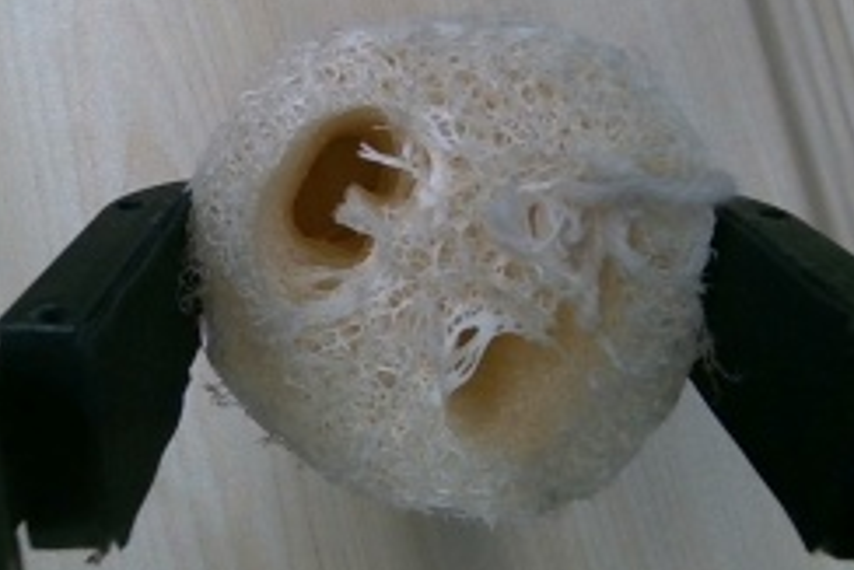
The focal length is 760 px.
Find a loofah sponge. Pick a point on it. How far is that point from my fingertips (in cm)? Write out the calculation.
Where the fingertips would meet: pixel (423, 218), depth ≈ 11.2 cm
Loofah sponge: pixel (460, 183), depth ≈ 8.0 cm
Ahead = object depth − fingertip depth = 8.0 − 11.2 = -3.2 cm
Right of the fingertips ≈ 0.1 cm
Down from the fingertips ≈ -0.6 cm
Total distance = √(ahead² + right² + down²) = √((-3.2)² + 0.1² + (-0.6)²) = 3.3 cm
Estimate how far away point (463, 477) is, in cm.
8.4
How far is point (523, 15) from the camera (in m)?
0.167
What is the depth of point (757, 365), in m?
0.080
